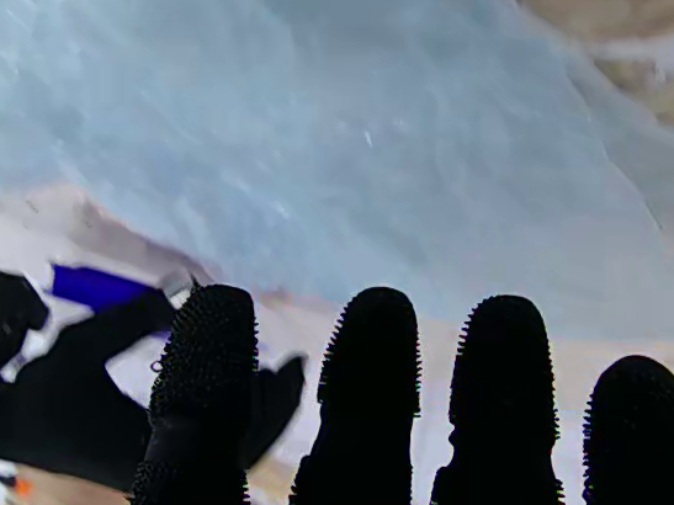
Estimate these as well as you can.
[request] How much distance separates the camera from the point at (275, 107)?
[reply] approx. 19.9 cm
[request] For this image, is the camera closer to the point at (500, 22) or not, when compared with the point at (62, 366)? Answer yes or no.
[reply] yes
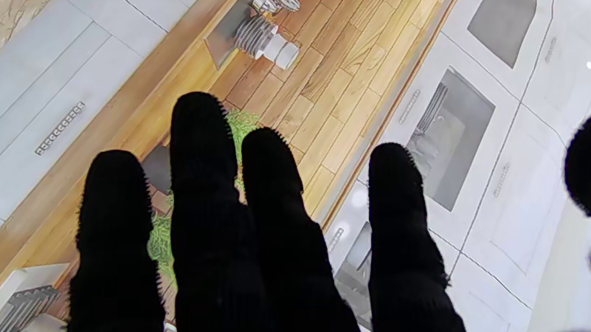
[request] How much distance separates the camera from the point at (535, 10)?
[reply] approx. 77.7 cm
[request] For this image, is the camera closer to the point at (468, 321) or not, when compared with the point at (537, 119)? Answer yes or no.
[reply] yes
